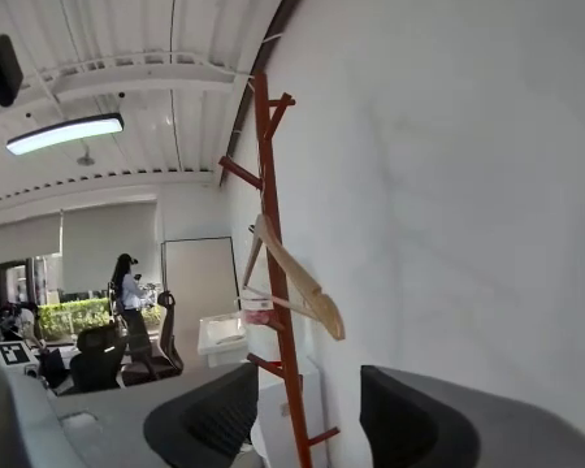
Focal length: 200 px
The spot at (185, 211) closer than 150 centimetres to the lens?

no

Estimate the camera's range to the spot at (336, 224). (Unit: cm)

58.4

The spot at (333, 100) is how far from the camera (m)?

0.582

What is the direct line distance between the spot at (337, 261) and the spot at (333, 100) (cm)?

51.9

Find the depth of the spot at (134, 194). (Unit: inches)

103.6

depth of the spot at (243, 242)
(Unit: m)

1.979

